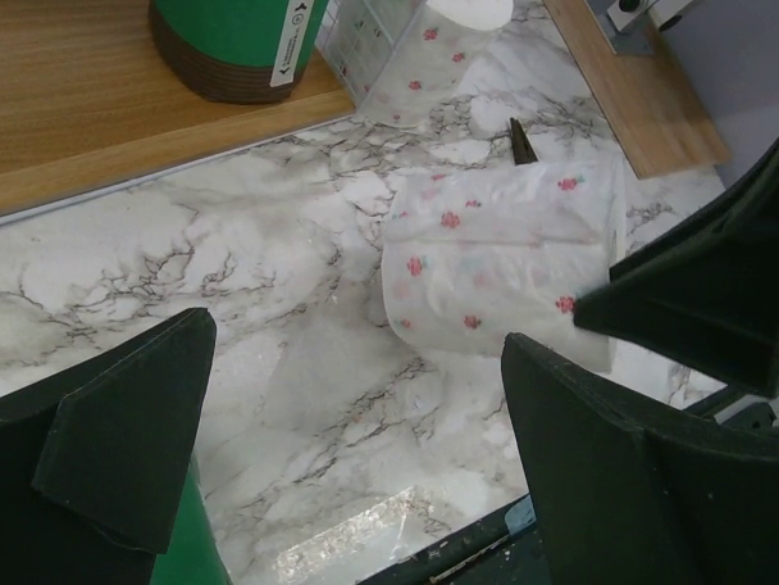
(1) In the camera image, is it false that the green roll @ 233,30 isn't on the white roll @ 469,4's left?
Solution: yes
(2) From the camera's view, is it false that the white roll @ 469,4 is to the right of the gripper?
Solution: no
(3) To open up the sideways distance to the green roll @ 233,30, should the arm shift right or left as seen by the wrist camera?
Solution: right
